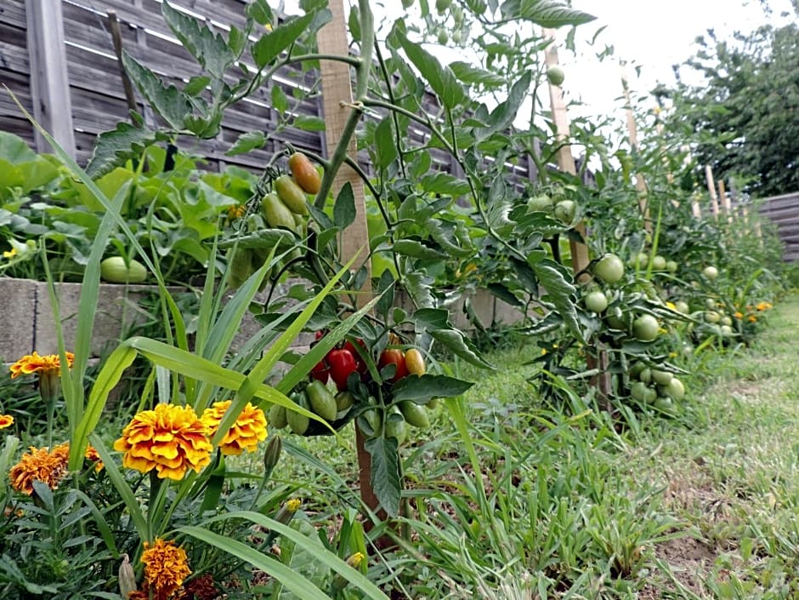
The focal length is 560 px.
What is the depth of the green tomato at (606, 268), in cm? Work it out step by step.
Endpoints: (619, 258), (598, 279)
Actual size ≈ 8.4 cm
Size in the image = √((619 − 598)² + (279 − 258)²) = 30 px
Distance = focal length × actual size ÷ size in the image = 560 × 8.4 ÷ 30 = 156.8 cm
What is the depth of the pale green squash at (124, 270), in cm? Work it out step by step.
Endpoints: (100, 270), (146, 270)
Actual size ≈ 14.0 cm
Size in the image = 146 − 100 = 46 px
Distance = focal length × actual size ÷ size in the image = 560 × 14.0 ÷ 46 = 170.4 cm
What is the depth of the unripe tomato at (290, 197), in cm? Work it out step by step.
Endpoints: (277, 178), (307, 214)
Actual size ≈ 6.6 cm
Size in the image = √((307 − 277)² + (214 − 178)²) = 47 px
Distance = focal length × actual size ÷ size in the image = 560 × 6.6 ÷ 47 = 78.6 cm
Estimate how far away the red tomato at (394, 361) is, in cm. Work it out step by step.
Endpoints: (394, 348), (394, 382)
Actual size ≈ 5.0 cm
Size in the image = 382 − 348 = 34 px
Distance = focal length × actual size ÷ size in the image = 560 × 5.0 ÷ 34 = 82.4 cm
